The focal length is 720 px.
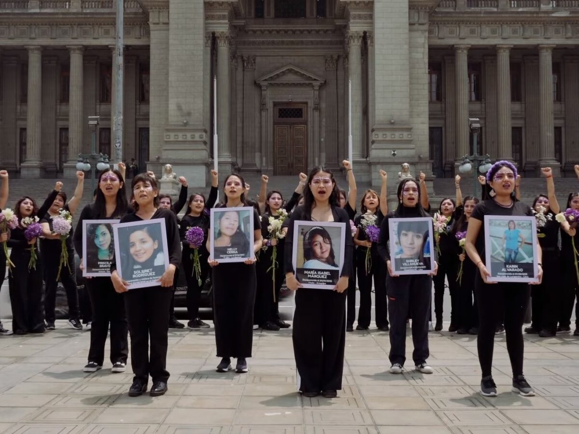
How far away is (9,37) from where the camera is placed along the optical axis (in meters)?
43.2

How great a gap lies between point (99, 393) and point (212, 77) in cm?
3287

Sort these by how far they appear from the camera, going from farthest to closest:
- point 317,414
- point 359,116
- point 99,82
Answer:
1. point 99,82
2. point 359,116
3. point 317,414

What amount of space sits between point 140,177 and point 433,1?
1368 inches

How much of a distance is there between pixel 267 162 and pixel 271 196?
1219 inches

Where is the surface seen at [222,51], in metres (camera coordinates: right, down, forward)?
(-3.58, -8.89, 38.75)

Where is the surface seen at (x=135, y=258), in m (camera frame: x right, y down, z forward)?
(-1.62, 0.43, 7.61)

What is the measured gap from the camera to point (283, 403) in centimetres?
723

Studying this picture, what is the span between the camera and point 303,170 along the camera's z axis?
1752 inches

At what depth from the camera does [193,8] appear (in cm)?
3775

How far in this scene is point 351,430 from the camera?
6235 millimetres

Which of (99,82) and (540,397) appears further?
(99,82)

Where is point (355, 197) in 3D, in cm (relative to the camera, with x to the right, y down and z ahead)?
(89, -27, 983)

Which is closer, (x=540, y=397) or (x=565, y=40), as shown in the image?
(x=540, y=397)

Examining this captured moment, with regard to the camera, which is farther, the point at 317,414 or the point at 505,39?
the point at 505,39

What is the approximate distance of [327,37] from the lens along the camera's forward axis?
43001mm

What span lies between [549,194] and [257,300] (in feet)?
17.2

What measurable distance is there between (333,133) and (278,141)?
11.2ft

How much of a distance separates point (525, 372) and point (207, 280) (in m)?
6.61

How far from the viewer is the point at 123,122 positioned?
4456 cm

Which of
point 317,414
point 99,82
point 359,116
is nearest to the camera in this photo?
point 317,414

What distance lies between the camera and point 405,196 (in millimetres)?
9227

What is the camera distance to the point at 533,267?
764 cm
